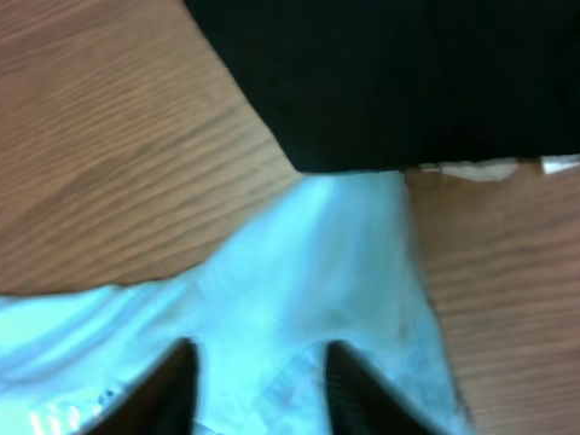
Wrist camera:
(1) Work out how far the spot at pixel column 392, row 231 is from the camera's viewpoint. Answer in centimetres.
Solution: I'd say 22.5cm.
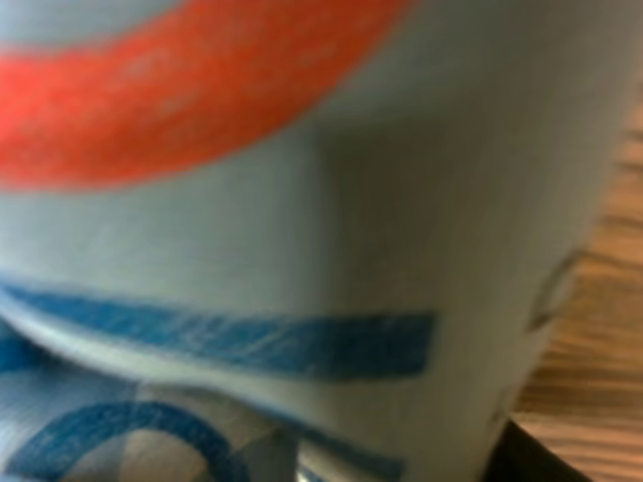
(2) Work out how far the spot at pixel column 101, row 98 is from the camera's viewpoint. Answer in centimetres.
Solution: I'd say 6.5cm.
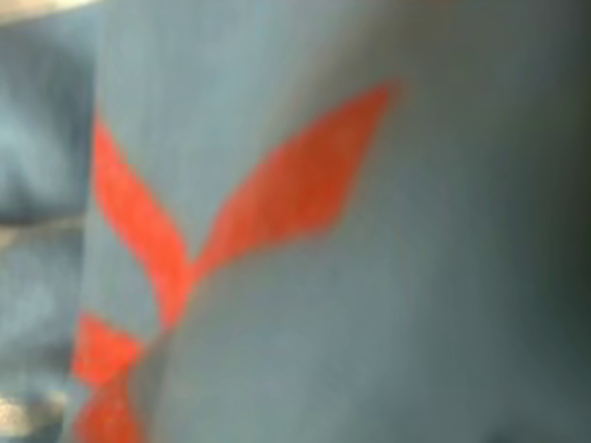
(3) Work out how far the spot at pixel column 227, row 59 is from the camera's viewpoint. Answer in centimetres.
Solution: I'd say 10.9cm.
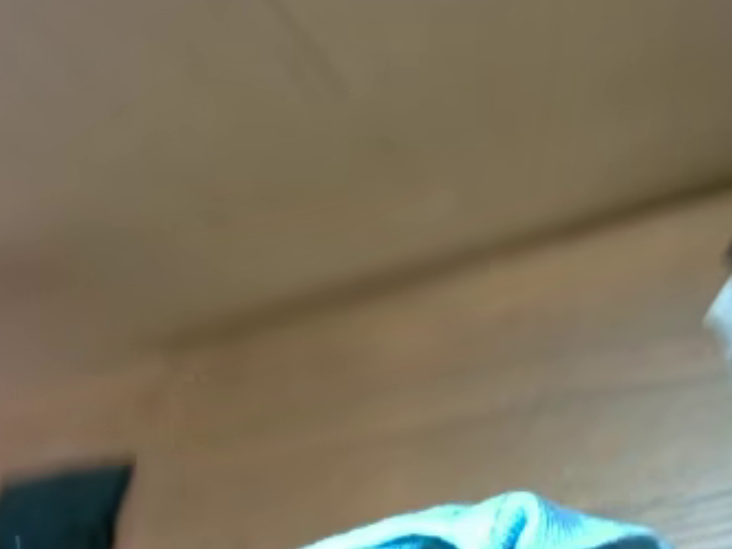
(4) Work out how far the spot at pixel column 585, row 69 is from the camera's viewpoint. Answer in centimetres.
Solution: I'd say 47.5cm.
